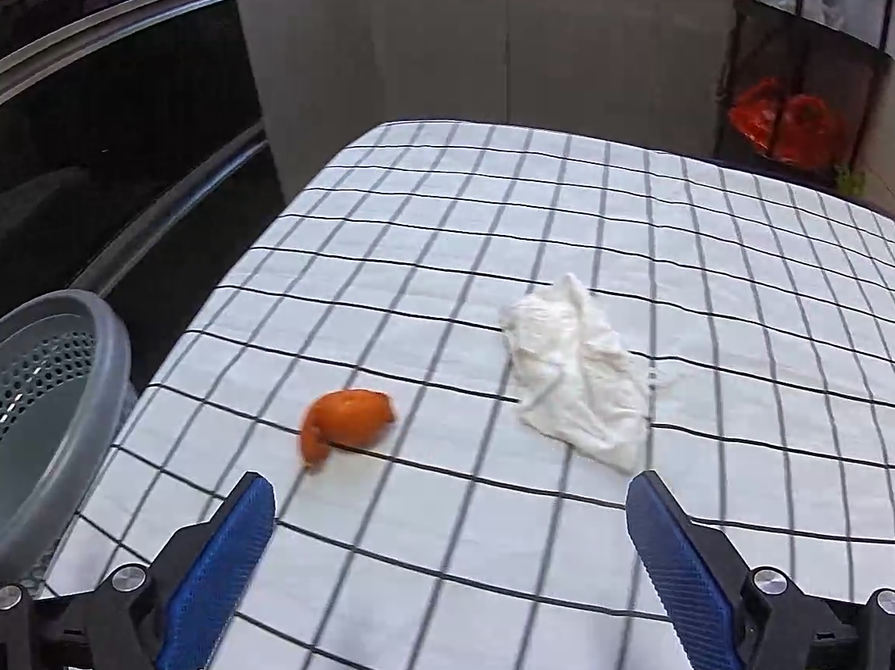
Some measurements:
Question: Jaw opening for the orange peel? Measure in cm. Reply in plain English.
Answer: Side to side, the width of the orange peel is about 2.9cm.

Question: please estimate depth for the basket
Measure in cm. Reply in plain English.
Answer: The distance between the lens and the basket is 26.4cm.

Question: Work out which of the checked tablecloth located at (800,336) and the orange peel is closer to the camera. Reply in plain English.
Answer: Of the orange peel and the checked tablecloth, the one nearer the lens is the orange peel.

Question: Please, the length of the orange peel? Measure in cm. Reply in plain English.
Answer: At its longest, the orange peel measures roughly 4.8cm.

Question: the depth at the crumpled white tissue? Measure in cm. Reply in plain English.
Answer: From where the picture was taken, the crumpled white tissue is about 22.9cm away.

